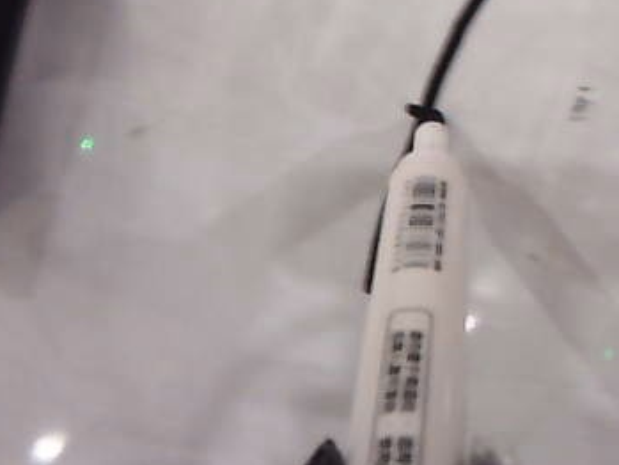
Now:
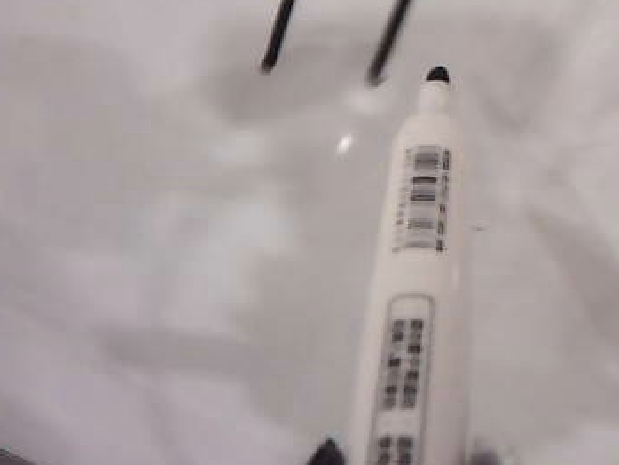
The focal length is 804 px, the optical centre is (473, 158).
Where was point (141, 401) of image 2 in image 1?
out of view
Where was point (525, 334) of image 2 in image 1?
out of view
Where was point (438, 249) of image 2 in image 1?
moved
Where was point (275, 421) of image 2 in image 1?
out of view
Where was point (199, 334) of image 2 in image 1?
out of view
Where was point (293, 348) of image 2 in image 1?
out of view
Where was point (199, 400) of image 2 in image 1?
out of view
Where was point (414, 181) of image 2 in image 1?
moved
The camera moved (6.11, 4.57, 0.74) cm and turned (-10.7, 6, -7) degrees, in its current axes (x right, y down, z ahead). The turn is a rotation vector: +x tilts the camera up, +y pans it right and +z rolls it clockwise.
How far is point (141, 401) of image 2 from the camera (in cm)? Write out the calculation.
Same point in image 1: out of view, so can't triangulate
Depth by eye ≈ 26.4 cm
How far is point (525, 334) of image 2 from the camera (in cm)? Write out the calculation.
Same point in image 1: out of view, so can't triangulate
Depth by eye ≈ 22.0 cm
